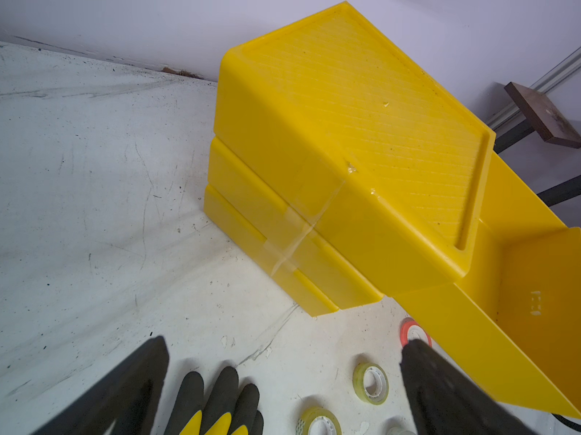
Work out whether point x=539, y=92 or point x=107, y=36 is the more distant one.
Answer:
point x=539, y=92
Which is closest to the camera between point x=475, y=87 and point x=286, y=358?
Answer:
point x=286, y=358
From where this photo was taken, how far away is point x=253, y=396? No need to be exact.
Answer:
27 centimeters
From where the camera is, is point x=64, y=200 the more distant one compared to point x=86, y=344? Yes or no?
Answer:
yes
